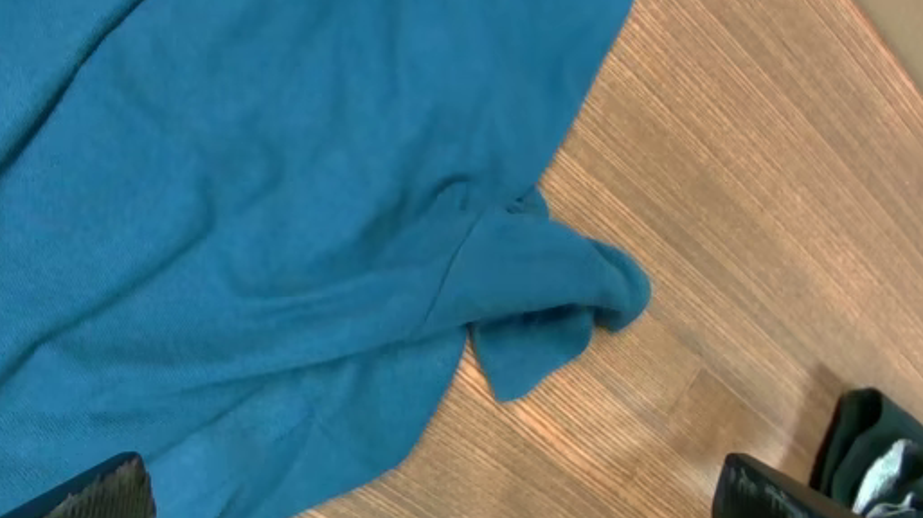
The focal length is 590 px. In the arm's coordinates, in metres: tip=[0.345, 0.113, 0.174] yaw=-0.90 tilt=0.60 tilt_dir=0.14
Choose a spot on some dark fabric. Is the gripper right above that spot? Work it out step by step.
Dark fabric: at (871, 425)
Where the gripper would land: (306, 371)
Offset right in the image ≈ 0.368 m
Offset up in the image ≈ -0.048 m
Image right, in the arm's axes = (cos(yaw), sin(yaw)) = (cos(-0.90), sin(-0.90)) = (0.622, -0.783)
Image up, in the arm's axes = (-sin(yaw), cos(yaw)) = (0.783, 0.622)
Move = offset right · image right + offset up · image up = 0.368 · (0.622, -0.783) + (-0.048) · (0.783, 0.622) = (0.191, -0.318) m
Target = tip + move = (0.345, 0.113) + (0.191, -0.318) = (0.536, -0.205) m
Distance to move = √(0.191² + (-0.318)²) = 0.371 m
Lined up (within 0.02 m)? 0.371 ≥ 0.02, so no
